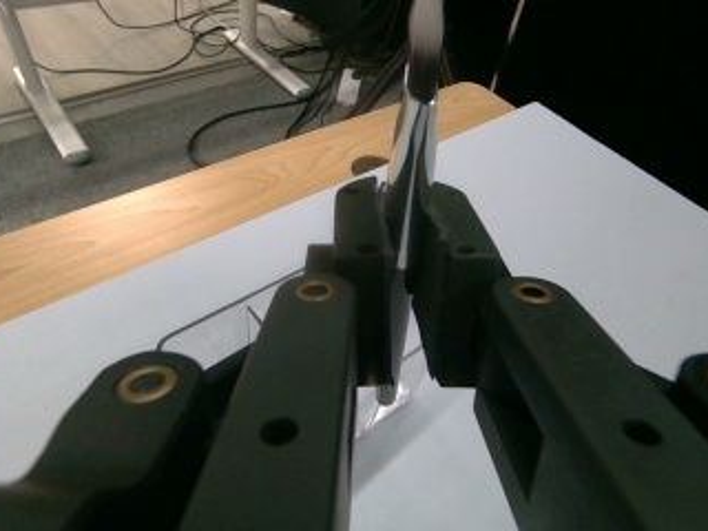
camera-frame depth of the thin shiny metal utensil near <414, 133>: 0.092 m.
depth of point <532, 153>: 0.504 m.
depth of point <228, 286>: 0.343 m.
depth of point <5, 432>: 0.260 m.
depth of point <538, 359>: 0.064 m.
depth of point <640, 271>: 0.411 m.
